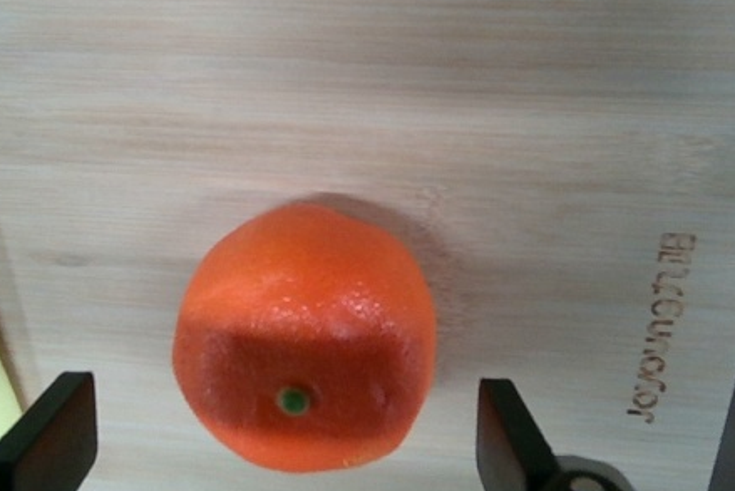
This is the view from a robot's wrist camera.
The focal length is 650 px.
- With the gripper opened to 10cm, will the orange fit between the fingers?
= Yes
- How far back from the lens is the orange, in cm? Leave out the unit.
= 16.0
